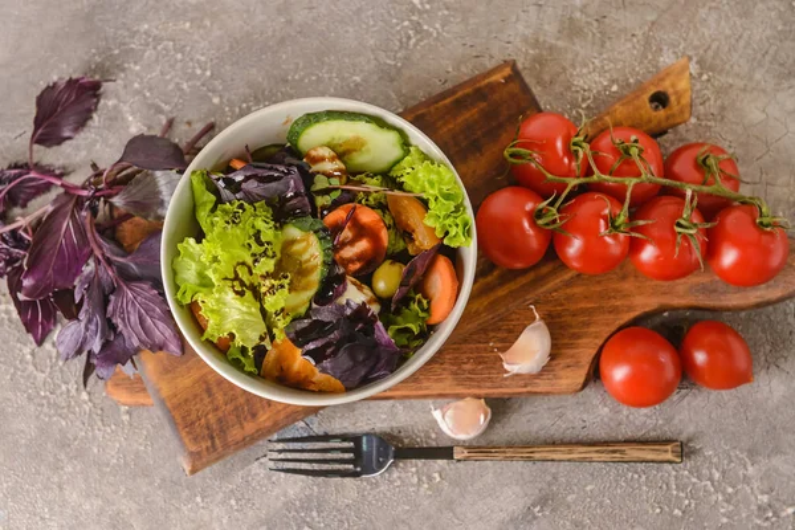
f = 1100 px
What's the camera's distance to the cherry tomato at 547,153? The depth is 20.8 inches.
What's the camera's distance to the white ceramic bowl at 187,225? The depth is 19.4 inches.
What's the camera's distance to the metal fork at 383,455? The depth is 23.3 inches.
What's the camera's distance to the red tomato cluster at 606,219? The depth is 20.5 inches.
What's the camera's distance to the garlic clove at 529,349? The depth is 21.3 inches.
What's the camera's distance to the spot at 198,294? The depth is 18.5 inches.
